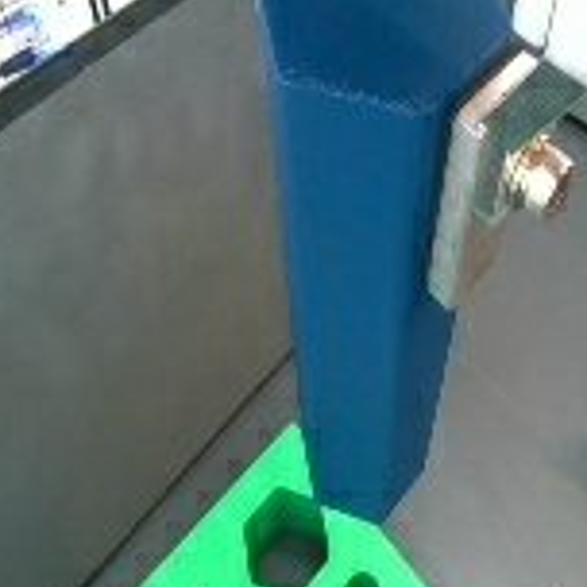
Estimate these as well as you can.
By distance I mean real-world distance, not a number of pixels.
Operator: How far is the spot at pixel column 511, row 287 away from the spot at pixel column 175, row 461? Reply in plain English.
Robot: Straight-line distance, the spot at pixel column 511, row 287 to the spot at pixel column 175, row 461: 29.1 centimeters.
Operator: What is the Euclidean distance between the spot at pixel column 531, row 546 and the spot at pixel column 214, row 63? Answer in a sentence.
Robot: The distance separating the spot at pixel column 531, row 546 and the spot at pixel column 214, row 63 is roughly 33.9 centimeters.
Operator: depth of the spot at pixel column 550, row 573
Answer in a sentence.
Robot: The z-distance from the camera to the spot at pixel column 550, row 573 is 38.7 centimeters.
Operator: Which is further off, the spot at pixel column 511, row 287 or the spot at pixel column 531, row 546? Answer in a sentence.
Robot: Comparing the spot at pixel column 531, row 546 and the spot at pixel column 511, row 287, the more distant object is the spot at pixel column 511, row 287.
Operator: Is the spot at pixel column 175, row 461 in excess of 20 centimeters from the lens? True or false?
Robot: true
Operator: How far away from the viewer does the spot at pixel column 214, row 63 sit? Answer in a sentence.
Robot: The range from the camera to the spot at pixel column 214, row 63 is 44.7 centimeters.
